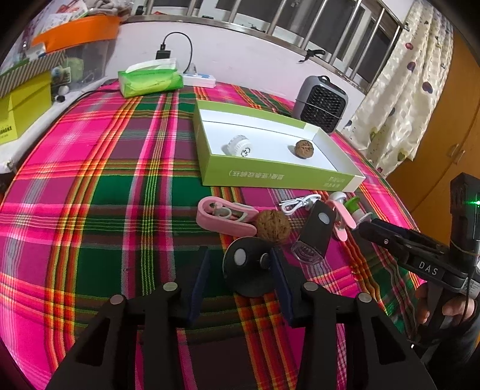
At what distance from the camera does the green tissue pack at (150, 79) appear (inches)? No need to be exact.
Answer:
around 11in
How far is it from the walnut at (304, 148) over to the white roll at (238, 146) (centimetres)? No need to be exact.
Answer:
around 12cm
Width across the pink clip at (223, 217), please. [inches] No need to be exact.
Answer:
around 1in
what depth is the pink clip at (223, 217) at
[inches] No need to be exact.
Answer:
around 5in
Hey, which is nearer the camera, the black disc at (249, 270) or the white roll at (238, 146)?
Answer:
the black disc
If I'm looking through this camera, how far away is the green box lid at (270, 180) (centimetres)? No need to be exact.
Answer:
around 19cm
